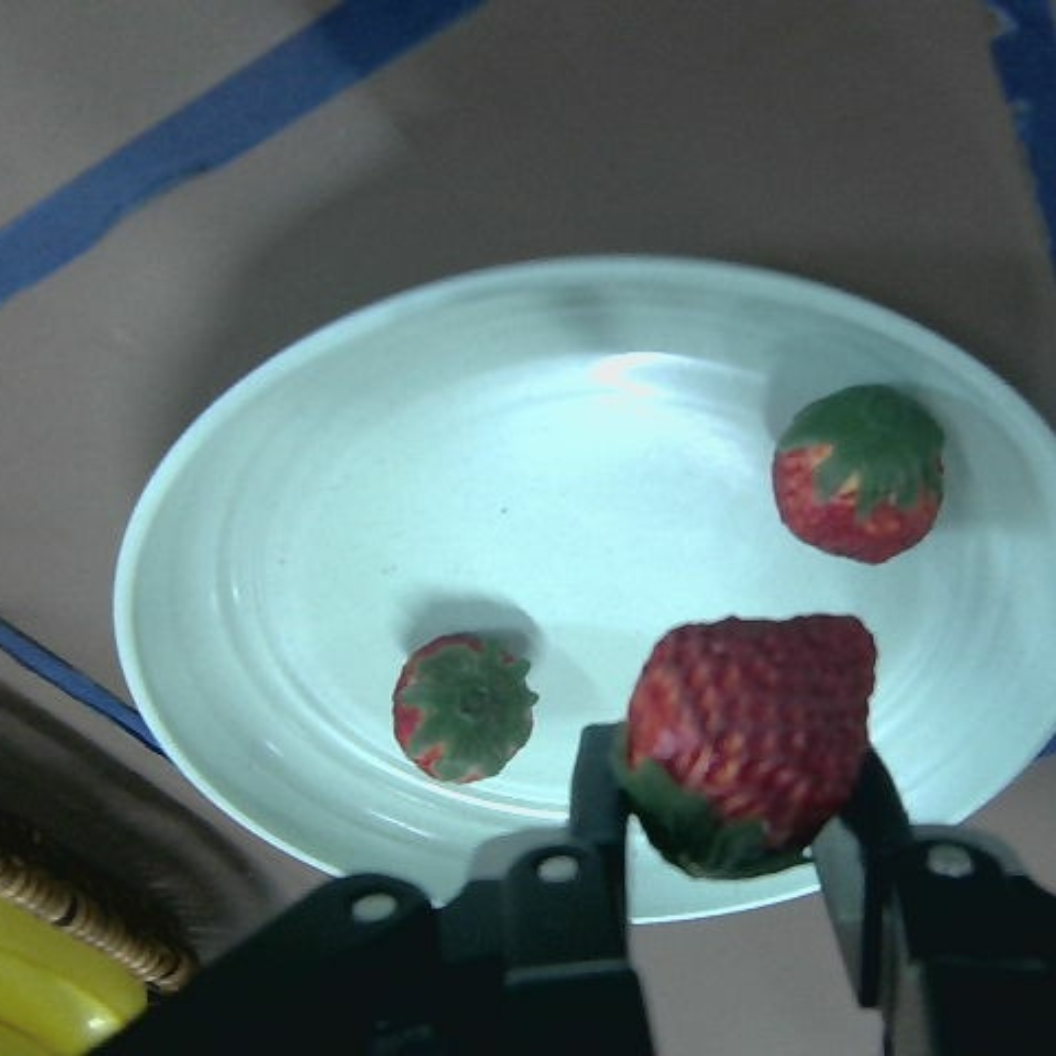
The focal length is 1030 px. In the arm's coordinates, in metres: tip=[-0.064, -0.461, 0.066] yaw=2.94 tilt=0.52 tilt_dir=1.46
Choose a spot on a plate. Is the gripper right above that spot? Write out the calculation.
Plate: pixel (520, 452)
Where the gripper would land: (696, 506)
Error right in the image ≈ -0.033 m
Error up in the image ≈ 0.018 m
Image right, in the arm's axes = (cos(yaw), sin(yaw)) = (cos(2.94), sin(2.94)) = (-0.980, 0.200)
Image up, in the arm's axes = (-sin(yaw), cos(yaw)) = (-0.200, -0.980)
Move = error right * image right + error up * image up = -0.033 * (-0.980, 0.200) + 0.018 * (-0.200, -0.980) = (0.029, -0.024) m
Target = tip + move = (-0.064, -0.461) + (0.029, -0.024) = (-0.035, -0.485) m
Length of the move = sqrt(0.029^2 + (-0.024)^2) = 0.038 m
Lined up (within 0.02 m)? 0.038 >= 0.02, so no
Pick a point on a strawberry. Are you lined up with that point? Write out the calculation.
Strawberry: pixel (740, 746)
Where the gripper would land: (696, 506)
Error right in the image ≈ -0.001 m
Error up in the image ≈ 0.028 m (measured parallel to the ground, though from here the point appears below the landing spot)
Image right, in the arm's axes = (cos(yaw), sin(yaw)) = (cos(2.94), sin(2.94)) = (-0.980, 0.200)
Image up, in the arm's axes = (-sin(yaw), cos(yaw)) = (-0.200, -0.980)
Move = error right * image right + error up * image up = -0.001 * (-0.980, 0.200) + 0.028 * (-0.200, -0.980) = (-0.005, -0.028) m
Target = tip + move = (-0.064, -0.461) + (-0.005, -0.028) = (-0.069, -0.489) m
Length of the move = sqrt((-0.005)^2 + (-0.028)^2) = 0.028 m
Lined up (within 0.02 m)? 0.028 >= 0.02, so no
